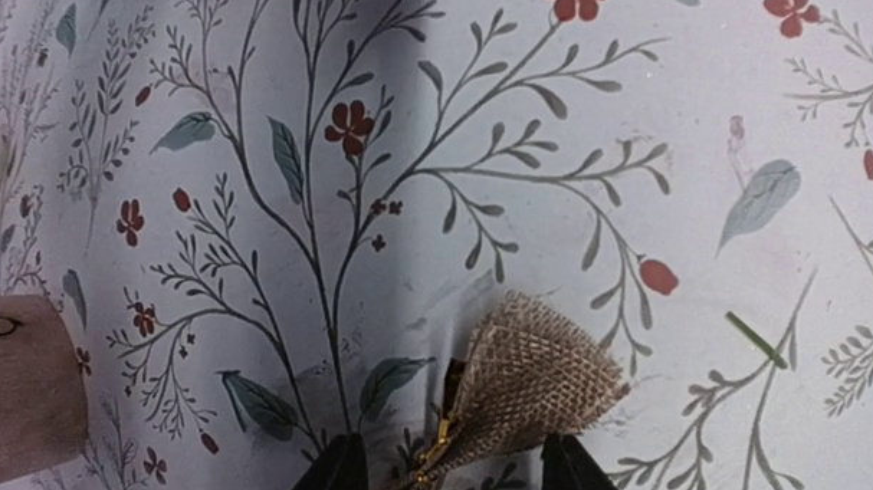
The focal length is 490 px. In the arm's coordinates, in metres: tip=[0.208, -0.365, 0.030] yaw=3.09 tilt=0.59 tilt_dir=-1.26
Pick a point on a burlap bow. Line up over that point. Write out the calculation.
Burlap bow: pixel (535, 381)
Going straight down, the gripper lands at: (474, 425)
Error right in the picture ~ 0.015 m
Error up in the picture ~ 0.012 m
Picture right, in the arm's axes = (cos(yaw), sin(yaw)) = (cos(3.09), sin(3.09)) = (-0.999, 0.052)
Picture up, in the arm's axes = (-sin(yaw), cos(yaw)) = (-0.052, -0.999)
Move = error right * picture right + error up * picture up = 0.015 * (-0.999, 0.052) + 0.012 * (-0.052, -0.999) = (-0.016, -0.011) m
Target = tip + move = (0.208, -0.365) + (-0.016, -0.011) = (0.192, -0.376) m
Distance to move = sqrt((-0.016)**2 + (-0.011)**2) = 0.019 m
Lined up before the move (within 0.02 m)? 0.019 < 0.02, so yes
